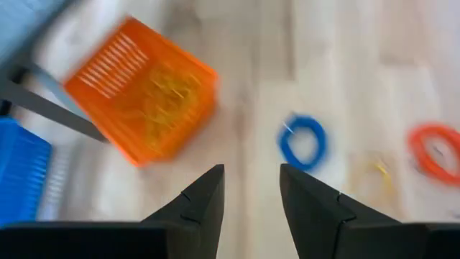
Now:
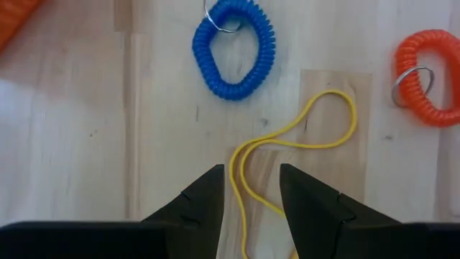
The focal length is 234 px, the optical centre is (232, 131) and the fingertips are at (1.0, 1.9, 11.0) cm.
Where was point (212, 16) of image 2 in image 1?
[288, 125]
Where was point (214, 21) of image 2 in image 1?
[289, 128]
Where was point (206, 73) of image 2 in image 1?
[288, 157]
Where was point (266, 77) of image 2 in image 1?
[325, 160]
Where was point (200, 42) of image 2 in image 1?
[282, 140]
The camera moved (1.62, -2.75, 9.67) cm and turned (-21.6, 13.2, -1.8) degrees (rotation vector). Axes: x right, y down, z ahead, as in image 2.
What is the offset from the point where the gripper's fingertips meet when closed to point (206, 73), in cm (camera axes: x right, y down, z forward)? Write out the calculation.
In image 1: (288, 157)
Lens distortion: small
With the camera's turn undone = (288, 157) rotated by (21.6, -13.2, 1.8) degrees = (234, 68)
Disparity in x = 234 - 206 = 28 px
Pixels from centre = 234 - 232 = 2 px
Depth = (focal length * move right - pixels from centre * move ahead) / disparity = (234 * 1.62 - 2 * 9.67) / 28 = (379.08 - 19.34) / 28 = 359.74 / 28 = 12.8 cm
Right of the camera = (x - centre x) * depth / focal length = (206 - 232) * 12.8 / 234 = -1.4 cm
Down from the camera = (y - centre y) * depth / focal length = (73 - 131) * 12.8 / 234 = -3.2 cm
From the fingertips = (right, down, depth) - fingertips = (-1.4, -3.2, 12.8) - (1.0, 1.9, 11.0) = (-2.4, -5.1, 1.8) cm
Would the fingertips close on that exact spot? no
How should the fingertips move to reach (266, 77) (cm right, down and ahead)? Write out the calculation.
In image 1: (325, 160)
Lens distortion: small
With the camera's turn undone = (325, 160) rotated by (21.6, -13.2, 1.8) degrees = (268, 73)
Disparity in y = 73 - 77 = -4 px, too small to triangulate
Depth by eye: about 13.1 cm
Right of the camera = (x - centre x) * depth / focal length = (266 - 232) * 13.1 / 234 = 1.9 cm
Down from the camera = (y - centre y) * depth / focal length = (77 - 131) * 13.1 / 234 = -3.0 cm
From the fingertips = (right, down, depth) - fingertips = (1.9, -3.0, 13.1) - (1.0, 1.9, 11.0) = (0.9, -4.9, 2.1) cm
Would the fingertips close on that exact spot? no
